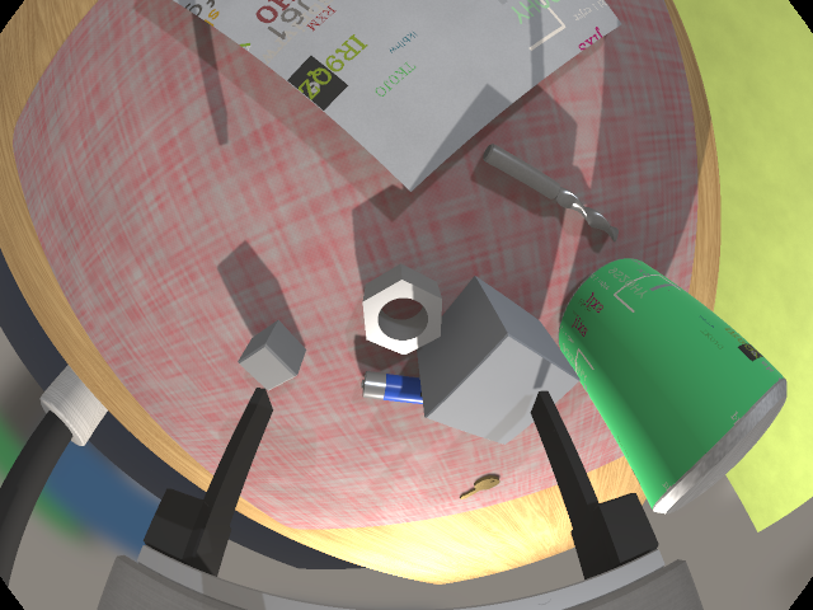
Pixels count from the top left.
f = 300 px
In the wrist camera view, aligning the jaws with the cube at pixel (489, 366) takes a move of three centimetres right and two centimetres up.
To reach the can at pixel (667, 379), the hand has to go right.
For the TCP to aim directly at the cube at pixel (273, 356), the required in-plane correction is six centimetres left and zero centimetres up.
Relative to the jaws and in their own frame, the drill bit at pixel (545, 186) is six centimetres right, seven centimetres up and four centimetres forward.
